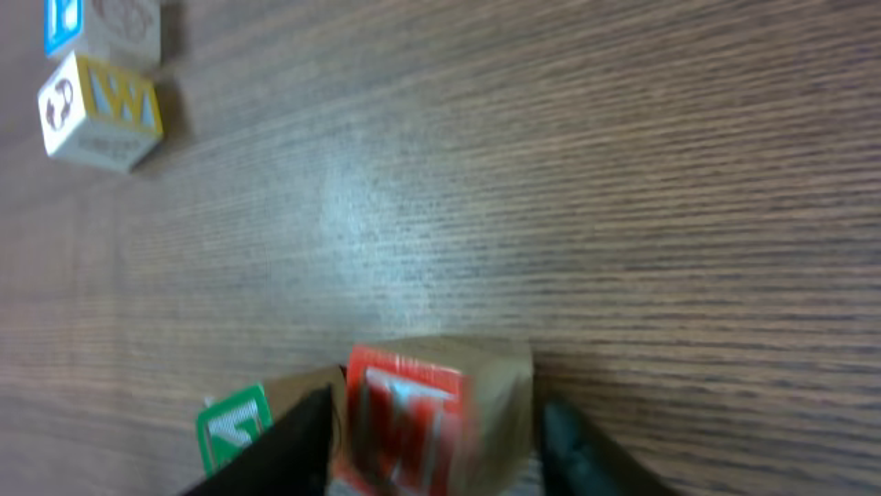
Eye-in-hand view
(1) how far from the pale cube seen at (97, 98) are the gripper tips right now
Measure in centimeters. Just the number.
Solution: 17.5
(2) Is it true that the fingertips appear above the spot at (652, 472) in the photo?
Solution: yes
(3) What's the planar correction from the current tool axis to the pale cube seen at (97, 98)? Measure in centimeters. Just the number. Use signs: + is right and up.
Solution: [-13.0, 5.2]
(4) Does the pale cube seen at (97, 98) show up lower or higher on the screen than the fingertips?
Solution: higher
